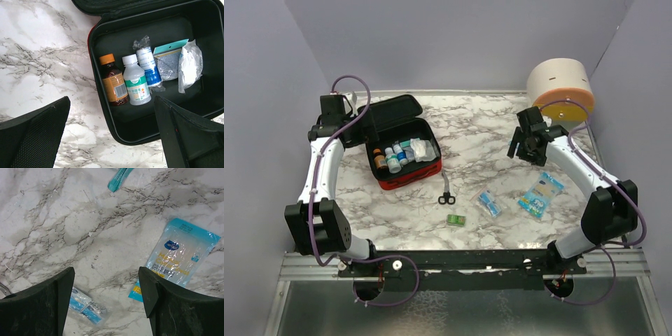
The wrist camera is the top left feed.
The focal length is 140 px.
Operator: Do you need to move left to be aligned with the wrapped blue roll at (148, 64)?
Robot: no
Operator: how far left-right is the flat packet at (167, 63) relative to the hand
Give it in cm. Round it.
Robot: 11 cm to the right
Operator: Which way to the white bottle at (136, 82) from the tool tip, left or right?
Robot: right
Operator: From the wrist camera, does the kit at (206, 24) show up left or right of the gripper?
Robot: right
